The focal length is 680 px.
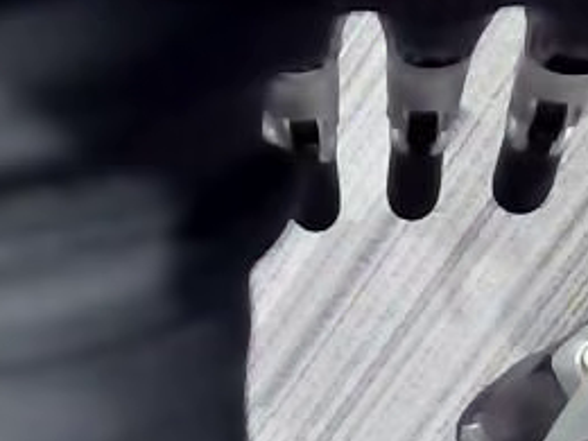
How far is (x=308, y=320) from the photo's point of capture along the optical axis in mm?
637

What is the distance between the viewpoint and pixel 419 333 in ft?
1.949

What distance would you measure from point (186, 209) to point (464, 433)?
55.1 cm

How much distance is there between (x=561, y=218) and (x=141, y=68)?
559mm

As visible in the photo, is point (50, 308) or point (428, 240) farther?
point (428, 240)

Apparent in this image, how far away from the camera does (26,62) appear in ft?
0.153

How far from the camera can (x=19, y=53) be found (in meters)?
0.046

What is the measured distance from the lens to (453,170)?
59.9 centimetres

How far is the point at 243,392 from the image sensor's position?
0.240 feet

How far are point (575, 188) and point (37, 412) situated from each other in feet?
1.840

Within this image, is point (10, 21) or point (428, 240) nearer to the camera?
point (10, 21)

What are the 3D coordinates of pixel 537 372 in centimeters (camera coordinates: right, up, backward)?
(19.6, -12.2, -52.6)

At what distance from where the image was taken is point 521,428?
0.522 metres

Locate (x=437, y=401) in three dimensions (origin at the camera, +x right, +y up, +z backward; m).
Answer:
(0.126, -0.159, -0.579)

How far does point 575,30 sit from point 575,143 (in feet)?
1.607

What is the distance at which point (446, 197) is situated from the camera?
59.8cm

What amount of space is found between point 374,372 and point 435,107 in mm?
468

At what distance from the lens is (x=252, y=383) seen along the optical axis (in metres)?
0.651

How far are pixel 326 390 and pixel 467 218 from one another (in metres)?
0.203

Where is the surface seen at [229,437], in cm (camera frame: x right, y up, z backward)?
(-0.7, -2.3, -7.1)

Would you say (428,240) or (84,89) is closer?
(84,89)
